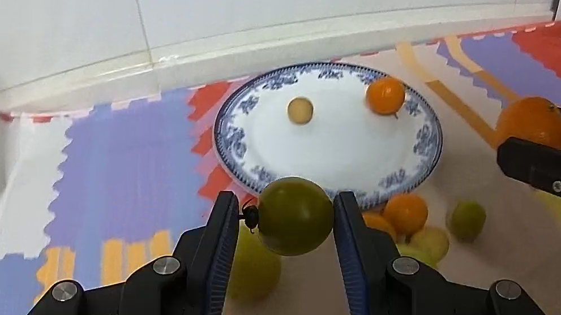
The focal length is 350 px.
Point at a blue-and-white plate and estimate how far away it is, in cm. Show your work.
Position in the image: (350, 148)
Edges: (217, 116), (441, 148)
Span in the image = √((441 − 217)² + (148 − 116)²) = 226 px
Real span ≈ 21.7 cm
Distance = focal length × real span ÷ span in the image = 350 × 21.7 ÷ 226 = 33.6 cm
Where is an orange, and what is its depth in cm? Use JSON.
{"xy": [536, 120], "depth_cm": 12.9}
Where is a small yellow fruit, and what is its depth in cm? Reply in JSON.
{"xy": [300, 109], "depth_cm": 34.0}
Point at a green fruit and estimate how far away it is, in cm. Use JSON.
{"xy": [294, 207], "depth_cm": 10.7}
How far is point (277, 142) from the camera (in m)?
0.327
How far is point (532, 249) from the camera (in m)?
0.209
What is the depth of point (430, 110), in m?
0.337
